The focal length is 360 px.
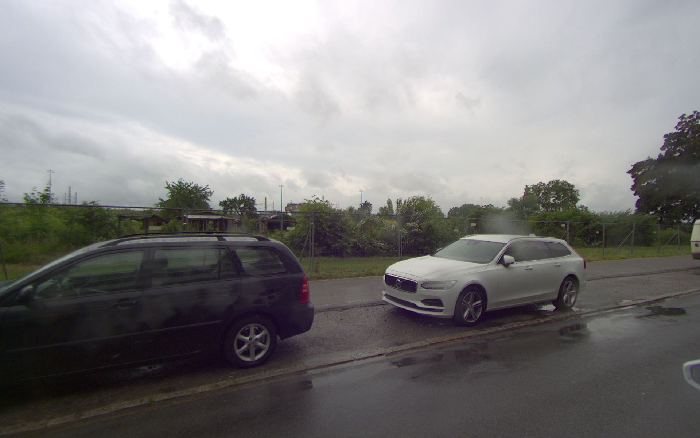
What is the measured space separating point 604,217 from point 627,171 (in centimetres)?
2964

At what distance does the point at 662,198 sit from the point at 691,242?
43.0m

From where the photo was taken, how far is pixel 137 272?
4452 millimetres

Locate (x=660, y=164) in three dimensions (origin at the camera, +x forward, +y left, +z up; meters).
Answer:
(51.21, -43.97, 7.84)

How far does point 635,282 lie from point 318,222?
12995mm

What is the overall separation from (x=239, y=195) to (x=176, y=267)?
124ft

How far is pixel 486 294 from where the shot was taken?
627 cm

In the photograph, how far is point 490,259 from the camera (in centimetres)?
653

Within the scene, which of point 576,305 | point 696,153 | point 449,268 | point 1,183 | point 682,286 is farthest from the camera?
point 696,153

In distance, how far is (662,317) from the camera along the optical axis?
6488 mm

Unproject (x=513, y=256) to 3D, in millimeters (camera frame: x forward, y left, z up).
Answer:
(6836, -3064, -630)

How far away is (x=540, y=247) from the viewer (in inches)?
282

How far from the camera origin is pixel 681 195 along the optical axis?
1886 inches

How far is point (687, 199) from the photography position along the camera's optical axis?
46.7 metres

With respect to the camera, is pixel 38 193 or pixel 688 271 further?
pixel 38 193

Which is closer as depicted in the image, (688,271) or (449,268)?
(449,268)

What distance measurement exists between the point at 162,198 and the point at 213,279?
6853 centimetres

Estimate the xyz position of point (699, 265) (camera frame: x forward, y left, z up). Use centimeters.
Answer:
(1527, -1475, -181)

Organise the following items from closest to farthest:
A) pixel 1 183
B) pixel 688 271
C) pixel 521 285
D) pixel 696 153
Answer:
1. pixel 521 285
2. pixel 688 271
3. pixel 1 183
4. pixel 696 153

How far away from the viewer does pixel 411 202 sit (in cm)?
2258

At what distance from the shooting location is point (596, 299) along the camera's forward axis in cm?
803

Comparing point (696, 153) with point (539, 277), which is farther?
point (696, 153)

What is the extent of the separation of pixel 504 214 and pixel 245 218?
2290 centimetres
